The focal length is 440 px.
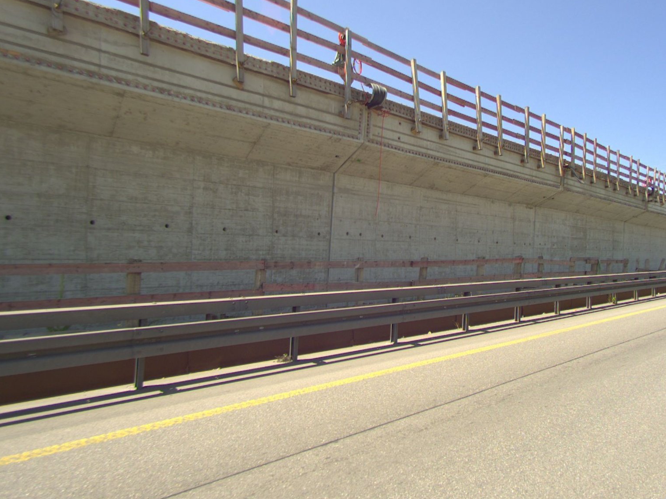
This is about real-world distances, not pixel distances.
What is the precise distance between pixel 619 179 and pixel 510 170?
9.36 m

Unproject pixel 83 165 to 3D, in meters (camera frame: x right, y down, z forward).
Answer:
(-4.16, -1.36, 7.55)

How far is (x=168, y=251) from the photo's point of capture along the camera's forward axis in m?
8.43

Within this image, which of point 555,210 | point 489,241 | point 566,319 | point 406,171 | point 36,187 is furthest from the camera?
point 555,210

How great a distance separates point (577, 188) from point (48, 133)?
1709 centimetres

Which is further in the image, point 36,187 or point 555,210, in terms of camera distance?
point 555,210

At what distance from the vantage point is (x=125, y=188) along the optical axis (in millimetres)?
7948

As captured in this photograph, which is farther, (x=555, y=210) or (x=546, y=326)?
(x=555, y=210)

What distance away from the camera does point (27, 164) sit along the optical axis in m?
7.11

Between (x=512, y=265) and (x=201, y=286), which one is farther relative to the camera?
(x=512, y=265)

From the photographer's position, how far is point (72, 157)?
744 centimetres

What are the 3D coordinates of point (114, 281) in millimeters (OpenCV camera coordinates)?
(-3801, 536, 7849)

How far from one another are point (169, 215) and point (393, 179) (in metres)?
5.95

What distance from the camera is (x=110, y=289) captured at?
7.82m

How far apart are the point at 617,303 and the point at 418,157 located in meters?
7.94

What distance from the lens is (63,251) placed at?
7430mm

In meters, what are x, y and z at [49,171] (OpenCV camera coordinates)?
(-4.54, -1.20, 7.27)

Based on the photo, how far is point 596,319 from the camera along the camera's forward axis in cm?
975

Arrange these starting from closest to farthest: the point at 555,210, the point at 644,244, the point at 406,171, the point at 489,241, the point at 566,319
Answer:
1. the point at 566,319
2. the point at 406,171
3. the point at 489,241
4. the point at 555,210
5. the point at 644,244

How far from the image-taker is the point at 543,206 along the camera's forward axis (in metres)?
17.1

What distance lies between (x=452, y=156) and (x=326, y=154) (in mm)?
3976

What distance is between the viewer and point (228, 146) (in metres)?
8.85

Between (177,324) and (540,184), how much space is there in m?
12.7
